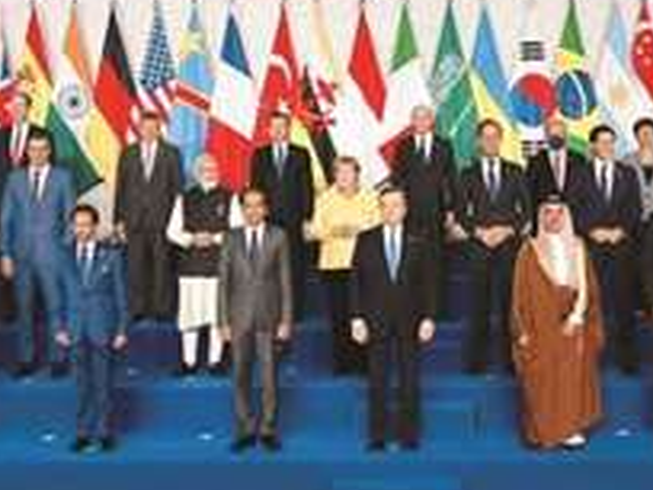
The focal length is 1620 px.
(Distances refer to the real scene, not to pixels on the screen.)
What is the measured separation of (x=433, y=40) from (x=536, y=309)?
3.42 m

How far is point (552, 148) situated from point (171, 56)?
3.35 meters

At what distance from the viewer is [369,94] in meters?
12.1

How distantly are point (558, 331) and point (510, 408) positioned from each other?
30.1 inches

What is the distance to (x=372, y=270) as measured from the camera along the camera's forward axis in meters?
9.34

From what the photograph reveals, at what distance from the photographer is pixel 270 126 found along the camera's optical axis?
11.4 meters

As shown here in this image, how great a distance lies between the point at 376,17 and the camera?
12150 millimetres

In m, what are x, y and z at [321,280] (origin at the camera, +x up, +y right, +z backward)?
(-0.23, -0.03, -10.92)

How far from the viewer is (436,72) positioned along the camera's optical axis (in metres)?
12.1

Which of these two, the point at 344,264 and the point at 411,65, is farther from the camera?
the point at 411,65

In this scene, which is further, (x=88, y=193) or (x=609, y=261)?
(x=88, y=193)

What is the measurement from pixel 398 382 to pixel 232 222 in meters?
1.52

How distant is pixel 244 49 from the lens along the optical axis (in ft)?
40.2

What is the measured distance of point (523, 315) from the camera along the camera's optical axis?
9357 millimetres

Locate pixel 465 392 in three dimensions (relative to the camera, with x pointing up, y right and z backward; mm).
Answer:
(-894, 850, -9889)

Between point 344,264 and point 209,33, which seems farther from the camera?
point 209,33

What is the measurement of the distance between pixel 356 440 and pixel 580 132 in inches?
140

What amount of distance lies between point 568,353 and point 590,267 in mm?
539

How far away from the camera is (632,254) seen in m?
10.1

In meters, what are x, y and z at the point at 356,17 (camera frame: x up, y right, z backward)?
(1.71, 0.23, -12.16)

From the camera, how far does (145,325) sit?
1084 centimetres
